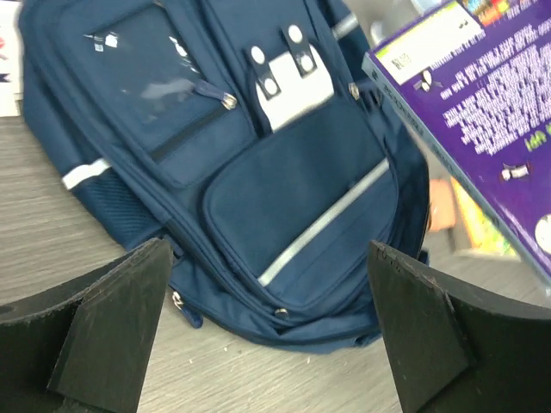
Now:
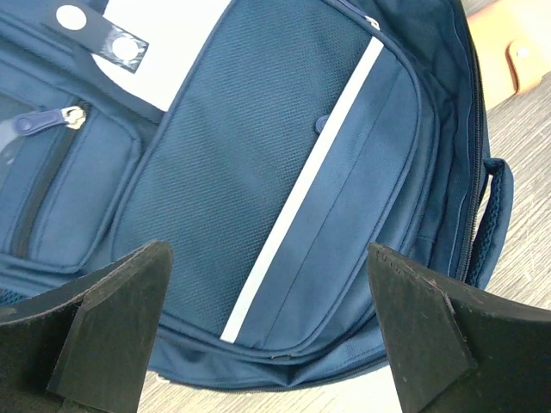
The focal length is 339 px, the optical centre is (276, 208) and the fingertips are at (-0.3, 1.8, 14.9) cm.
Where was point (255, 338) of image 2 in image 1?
[278, 289]
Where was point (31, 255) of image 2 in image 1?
[161, 162]
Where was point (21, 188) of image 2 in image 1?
[182, 120]
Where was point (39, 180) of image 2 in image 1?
[194, 122]
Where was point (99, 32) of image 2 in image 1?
[263, 69]
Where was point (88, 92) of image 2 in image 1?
[240, 94]
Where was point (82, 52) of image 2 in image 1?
[253, 74]
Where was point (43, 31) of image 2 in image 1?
[240, 52]
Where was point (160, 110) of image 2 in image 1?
[271, 129]
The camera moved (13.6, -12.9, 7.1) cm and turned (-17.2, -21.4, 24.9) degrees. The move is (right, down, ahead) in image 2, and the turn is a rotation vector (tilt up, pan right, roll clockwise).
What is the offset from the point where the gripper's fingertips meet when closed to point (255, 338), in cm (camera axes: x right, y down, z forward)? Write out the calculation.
Match in image 1: (278, 289)
Lens distortion: small
With the camera's turn undone = (278, 289) rotated by (17.2, 21.4, -24.9) degrees = (421, 152)
Parallax in y = 152 - 338 = -186 px
Pixels from centre = 152 - 208 = -56 px
Depth = (focal length * move down - pixels from centre * move ahead) / parallax = (339 * (-12.9) - (-56) * 7.1) / (-186) = (-4373.1 - (-397.6)) / (-186) = -3975.5 / (-186) = 21.4 cm
Right of the camera = (x - centre x) * depth / focal length = (255 - 276) * 21.4 / 339 = -1.3 cm
Down from the camera = (y - centre y) * depth / focal length = (338 - 208) * 21.4 / 339 = 8.2 cm
From the fingertips = (right, down, depth) - fingertips = (-1.3, 8.2, 21.4) - (-0.3, 1.8, 14.9) = (-1.0, 6.4, 6.5) cm
Between the fingers? no
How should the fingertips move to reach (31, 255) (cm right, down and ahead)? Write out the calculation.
Match in image 1: (161, 162)
Lens distortion: small
With the camera's turn undone = (161, 162) rotated by (17.2, 21.4, -24.9) degrees = (255, 87)
Parallax in x = 255 - 31 = 224 px
Pixels from centre = 255 - 276 = -21 px
Depth = (focal length * move right - pixels from centre * move ahead) / parallax = (339 * 13.6 - (-21) * 7.1) / 224 = (4610.4 - (-149.1)) / 224 = 4759.5 / 224 = 21.2 cm
Right of the camera: about -15.5 cm
Down from the camera: about 3.0 cm
From the fingertips = (right, down, depth) - fingertips = (-15.5, 3.0, 21.2) - (-0.3, 1.8, 14.9) = (-15.2, 1.2, 6.3) cm
Between the fingers? no
